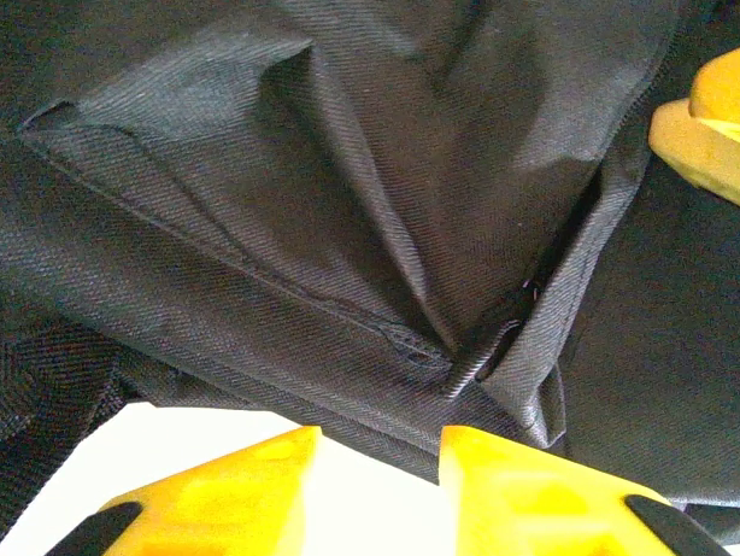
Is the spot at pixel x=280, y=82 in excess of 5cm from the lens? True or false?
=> true
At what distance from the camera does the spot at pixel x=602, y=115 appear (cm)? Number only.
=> 15.0
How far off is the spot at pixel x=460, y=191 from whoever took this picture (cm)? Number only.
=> 14.7
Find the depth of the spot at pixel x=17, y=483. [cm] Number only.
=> 11.8
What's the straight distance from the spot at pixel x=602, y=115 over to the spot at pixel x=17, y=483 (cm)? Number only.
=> 19.5
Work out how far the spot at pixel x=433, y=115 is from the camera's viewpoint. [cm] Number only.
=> 14.6
